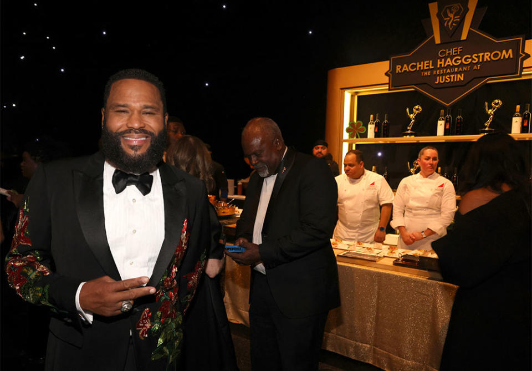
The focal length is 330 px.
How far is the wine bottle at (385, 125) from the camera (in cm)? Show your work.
Endpoints: (386, 113), (385, 137)
Real size ≈ 34.5 cm
Size in pixels = √((386 - 385)² + (137 - 113)²) = 24 px
Distance = focal length × real size / size in pixels = 330 × 34.5 / 24 = 474.4 cm
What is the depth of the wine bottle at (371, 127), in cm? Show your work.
Endpoints: (371, 114), (370, 138)
Real size ≈ 35.8 cm
Size in pixels = √((371 - 370)² + (138 - 114)²) = 24 px
Distance = focal length × real size / size in pixels = 330 × 35.8 / 24 = 492.2 cm
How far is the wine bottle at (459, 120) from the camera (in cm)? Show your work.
Endpoints: (460, 109), (458, 135)
Real size ≈ 34.0 cm
Size in pixels = √((460 - 458)² + (135 - 109)²) = 26 px
Distance = focal length × real size / size in pixels = 330 × 34.0 / 26 = 431.5 cm
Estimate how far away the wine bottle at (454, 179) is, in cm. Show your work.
Endpoints: (454, 168), (456, 192)
Real size ≈ 31.0 cm
Size in pixels = √((456 - 454)² + (192 - 168)²) = 24 px
Distance = focal length × real size / size in pixels = 330 × 31.0 / 24 = 426.2 cm
